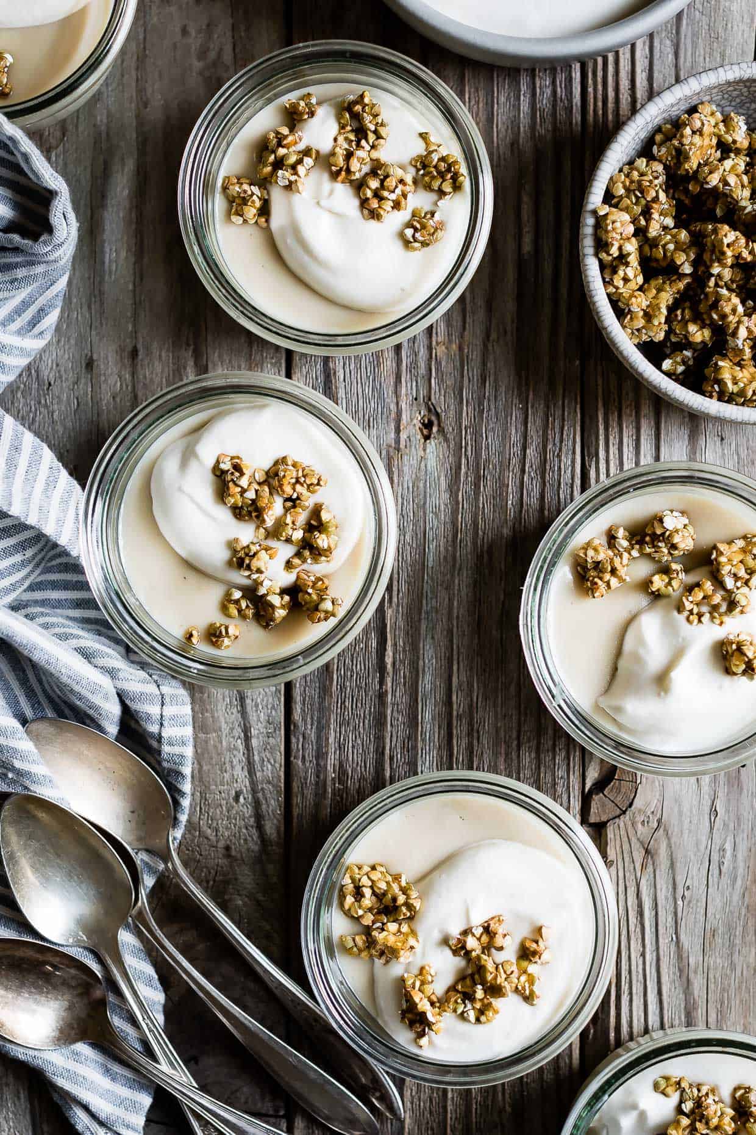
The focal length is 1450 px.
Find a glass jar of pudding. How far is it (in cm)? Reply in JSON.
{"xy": [458, 890], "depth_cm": 41.6}
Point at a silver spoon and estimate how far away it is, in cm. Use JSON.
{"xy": [149, 830], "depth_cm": 43.3}
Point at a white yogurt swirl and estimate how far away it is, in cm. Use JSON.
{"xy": [476, 902], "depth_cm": 41.6}
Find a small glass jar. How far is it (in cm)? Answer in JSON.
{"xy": [275, 88], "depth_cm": 43.1}
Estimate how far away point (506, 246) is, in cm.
43.8
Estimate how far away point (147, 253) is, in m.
0.44
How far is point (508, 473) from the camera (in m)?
0.44
